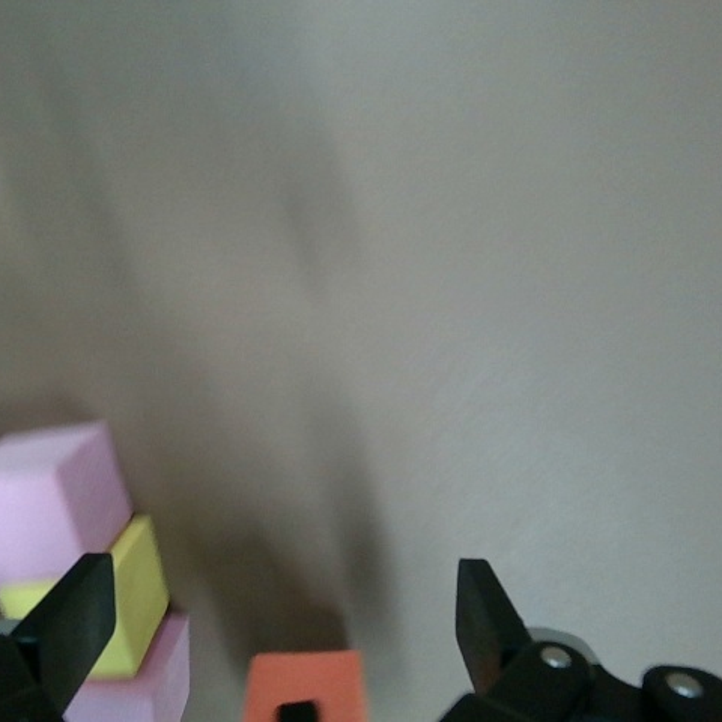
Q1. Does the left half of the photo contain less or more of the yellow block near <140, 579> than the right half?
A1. More

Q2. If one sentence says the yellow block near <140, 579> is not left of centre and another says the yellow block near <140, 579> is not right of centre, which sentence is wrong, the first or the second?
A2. The first

